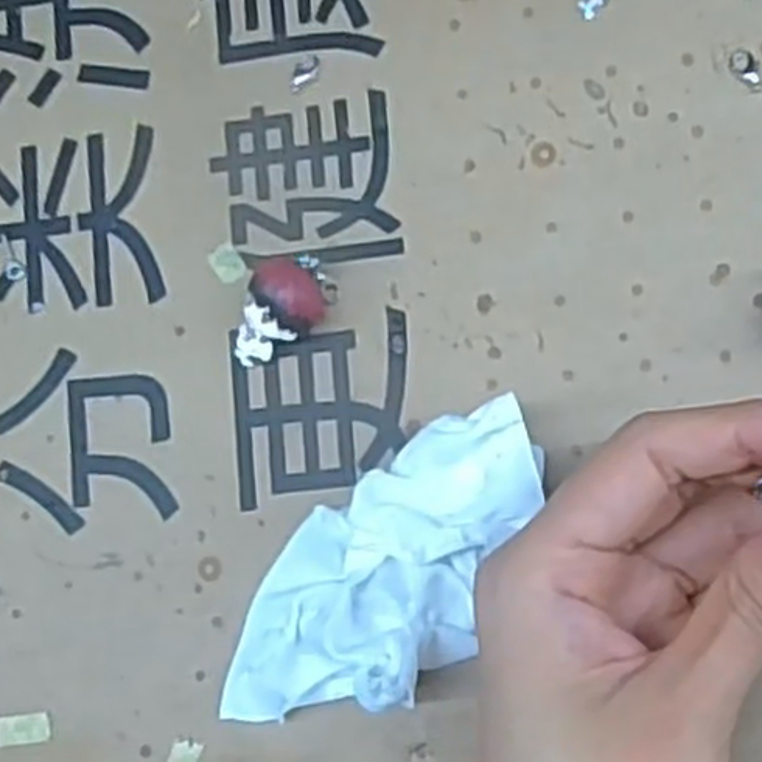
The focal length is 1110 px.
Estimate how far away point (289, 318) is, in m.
0.279
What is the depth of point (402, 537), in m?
0.261
